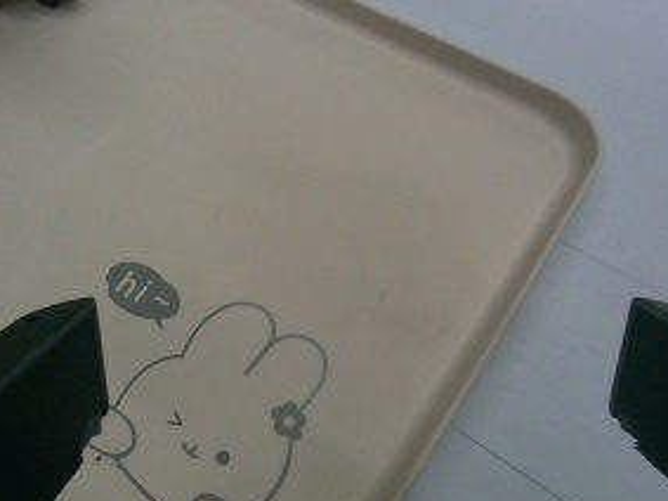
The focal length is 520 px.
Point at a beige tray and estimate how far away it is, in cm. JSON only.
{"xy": [468, 131], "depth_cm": 23.6}
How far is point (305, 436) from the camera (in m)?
0.171
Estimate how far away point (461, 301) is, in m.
0.197
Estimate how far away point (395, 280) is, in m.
0.200
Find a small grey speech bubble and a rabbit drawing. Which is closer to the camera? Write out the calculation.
Small grey speech bubble: pixel (140, 291), depth ~ 19.5 cm
Rabbit drawing: pixel (215, 436), depth ~ 17.0 cm
Depths: 17.0 < 19.5
Closer to the camera: rabbit drawing
